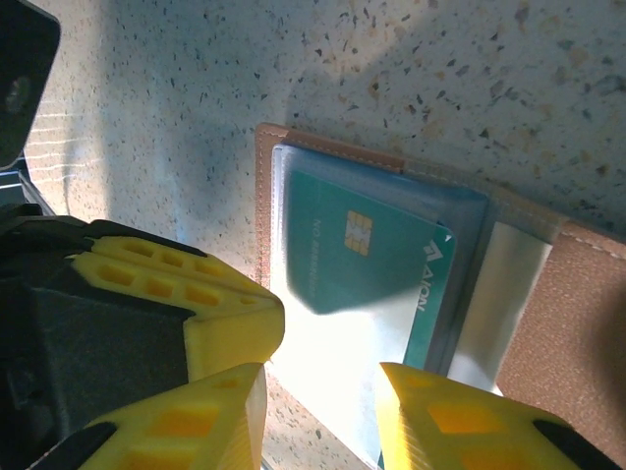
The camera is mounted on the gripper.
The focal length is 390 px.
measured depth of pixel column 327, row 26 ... 11.1 cm
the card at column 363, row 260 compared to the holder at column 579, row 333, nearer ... The holder
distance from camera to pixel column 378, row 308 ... 10.3 cm
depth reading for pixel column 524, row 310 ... 8.7 cm
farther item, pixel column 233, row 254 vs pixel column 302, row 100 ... Pixel column 233, row 254
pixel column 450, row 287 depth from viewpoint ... 9.1 cm
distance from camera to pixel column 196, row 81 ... 16.5 cm
